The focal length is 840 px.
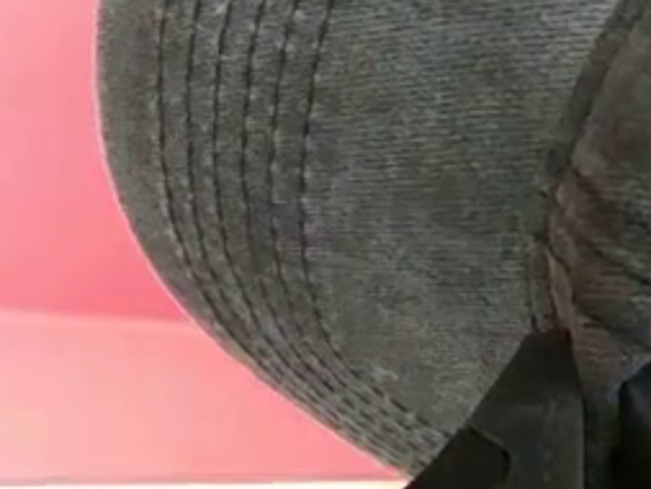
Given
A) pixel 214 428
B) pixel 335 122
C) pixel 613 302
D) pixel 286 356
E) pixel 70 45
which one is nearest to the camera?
pixel 613 302

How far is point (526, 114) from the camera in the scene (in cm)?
9.1

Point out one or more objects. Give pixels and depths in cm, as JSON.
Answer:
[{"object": "grey hat", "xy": [582, 302], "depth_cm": 8.6}]

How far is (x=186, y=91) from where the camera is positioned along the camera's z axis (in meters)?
0.116

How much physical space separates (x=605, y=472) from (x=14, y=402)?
0.176 meters

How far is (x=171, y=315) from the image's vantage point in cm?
23.1

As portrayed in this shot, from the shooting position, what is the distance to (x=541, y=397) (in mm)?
79

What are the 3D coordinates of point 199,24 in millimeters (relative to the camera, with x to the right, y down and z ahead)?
(-16, -29, 113)

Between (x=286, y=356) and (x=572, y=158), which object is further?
(x=286, y=356)

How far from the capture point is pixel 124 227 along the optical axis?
222 millimetres

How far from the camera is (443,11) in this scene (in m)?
0.096

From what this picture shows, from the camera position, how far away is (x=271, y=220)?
114 mm

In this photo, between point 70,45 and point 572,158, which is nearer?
point 572,158

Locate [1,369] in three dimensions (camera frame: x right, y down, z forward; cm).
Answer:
(-7.7, 3.0, 22.3)

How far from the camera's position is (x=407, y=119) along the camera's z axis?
0.325 feet

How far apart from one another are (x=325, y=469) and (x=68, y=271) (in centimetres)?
9.4

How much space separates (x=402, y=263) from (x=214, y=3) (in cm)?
4.2
